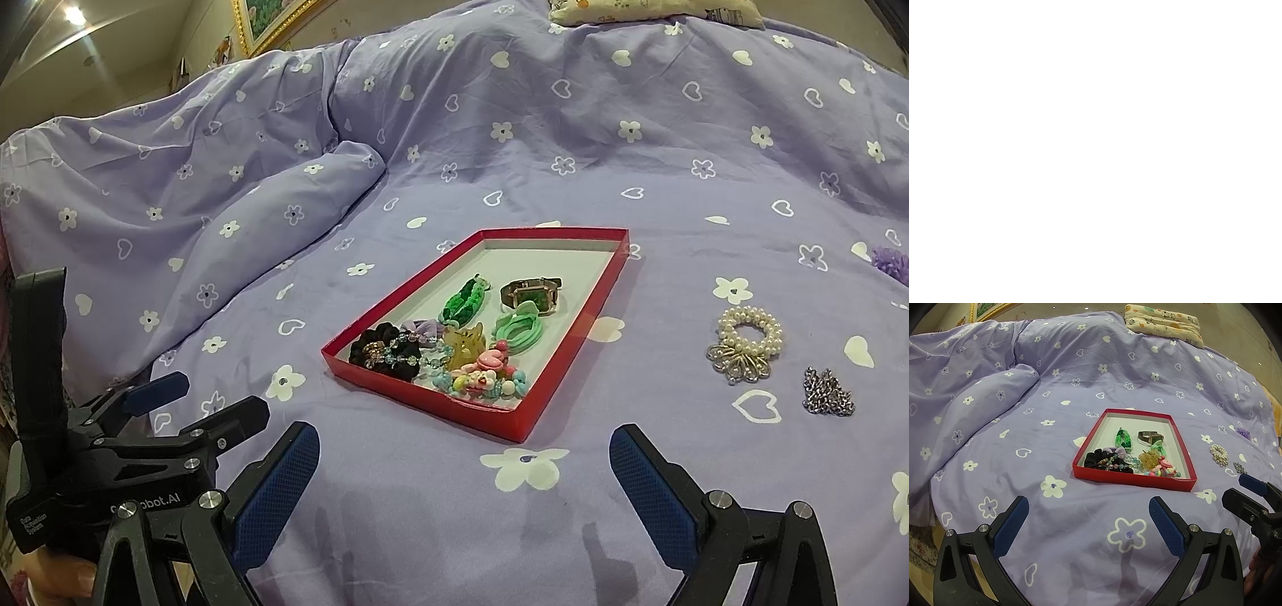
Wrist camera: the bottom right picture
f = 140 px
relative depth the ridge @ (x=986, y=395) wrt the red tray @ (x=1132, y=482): 0.19 m
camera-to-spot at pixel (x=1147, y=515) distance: 0.15 m
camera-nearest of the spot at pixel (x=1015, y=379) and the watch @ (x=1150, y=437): the watch @ (x=1150, y=437)
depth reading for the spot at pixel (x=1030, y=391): 0.63 m
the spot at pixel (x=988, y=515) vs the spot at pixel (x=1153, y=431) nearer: the spot at pixel (x=988, y=515)
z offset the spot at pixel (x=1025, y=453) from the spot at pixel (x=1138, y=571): 0.19 m
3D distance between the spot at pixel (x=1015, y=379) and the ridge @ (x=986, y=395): 0.17 m
